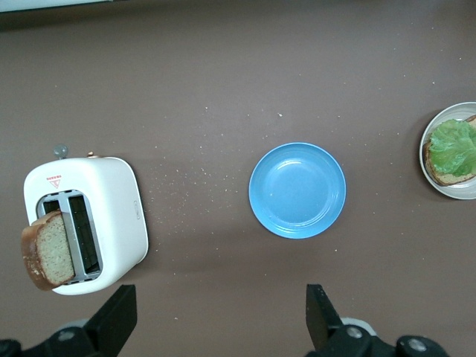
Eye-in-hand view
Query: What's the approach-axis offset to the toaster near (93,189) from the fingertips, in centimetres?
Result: 29.2 centimetres along the approach axis.
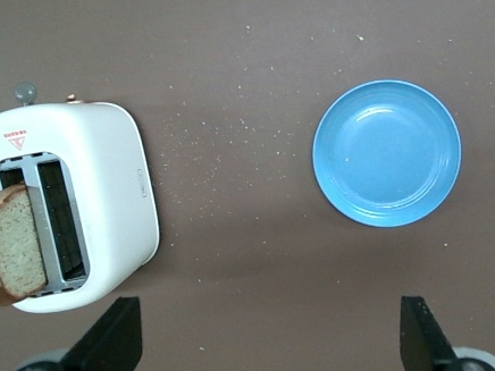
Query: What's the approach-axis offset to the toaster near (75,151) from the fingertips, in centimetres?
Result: 29.2 centimetres along the approach axis.
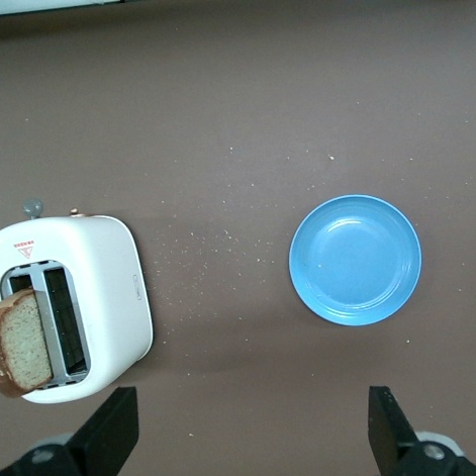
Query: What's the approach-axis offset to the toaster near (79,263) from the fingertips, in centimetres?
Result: 29.2 centimetres along the approach axis.
